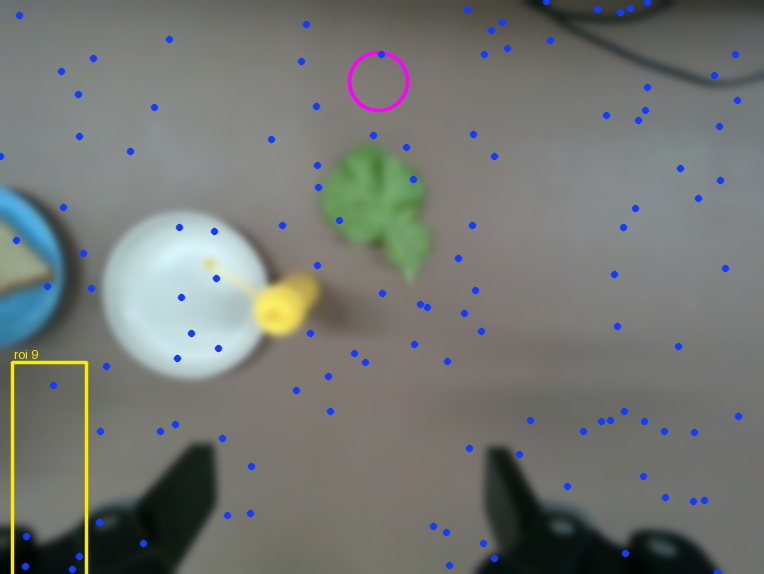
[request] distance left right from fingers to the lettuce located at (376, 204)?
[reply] right by 0.005 metres
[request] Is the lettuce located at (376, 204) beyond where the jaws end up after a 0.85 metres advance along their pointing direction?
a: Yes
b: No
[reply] b
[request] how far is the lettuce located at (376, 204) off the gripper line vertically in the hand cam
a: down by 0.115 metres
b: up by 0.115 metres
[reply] b
